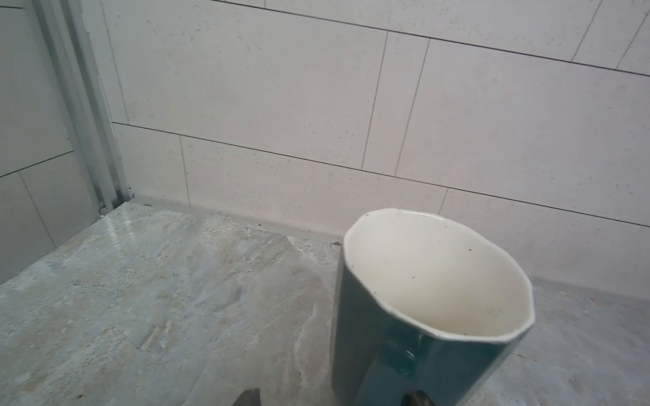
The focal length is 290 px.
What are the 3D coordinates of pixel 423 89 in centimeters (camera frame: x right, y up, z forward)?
(9.5, 9.9, 28.9)

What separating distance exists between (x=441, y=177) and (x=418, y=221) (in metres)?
0.179

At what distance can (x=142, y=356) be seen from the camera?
0.191m

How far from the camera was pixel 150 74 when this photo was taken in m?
0.327

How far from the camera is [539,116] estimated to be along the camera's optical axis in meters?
0.282

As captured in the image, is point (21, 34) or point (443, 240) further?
point (21, 34)

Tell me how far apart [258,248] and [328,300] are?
9.5cm

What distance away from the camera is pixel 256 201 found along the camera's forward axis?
0.370m

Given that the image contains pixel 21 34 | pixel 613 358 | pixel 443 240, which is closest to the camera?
pixel 443 240

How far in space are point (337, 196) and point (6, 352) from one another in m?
0.293

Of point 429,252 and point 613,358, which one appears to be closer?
point 429,252

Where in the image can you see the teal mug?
(425,321)

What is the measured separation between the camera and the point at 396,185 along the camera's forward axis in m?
0.332

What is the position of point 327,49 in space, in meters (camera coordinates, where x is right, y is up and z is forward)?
(0.002, 0.132, 0.289)

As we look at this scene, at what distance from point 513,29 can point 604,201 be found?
19.5 centimetres

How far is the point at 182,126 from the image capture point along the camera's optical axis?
0.345 metres

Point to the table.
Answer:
(110, 321)

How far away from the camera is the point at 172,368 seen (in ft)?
0.610

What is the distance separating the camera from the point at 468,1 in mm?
258
